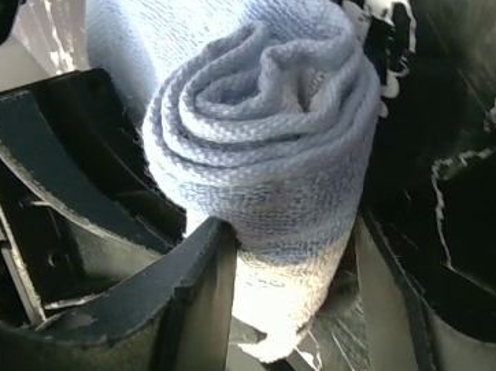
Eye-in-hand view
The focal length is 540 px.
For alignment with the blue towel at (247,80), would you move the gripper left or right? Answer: The answer is left.
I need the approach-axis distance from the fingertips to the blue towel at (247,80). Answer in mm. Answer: Approximately 13 millimeters.
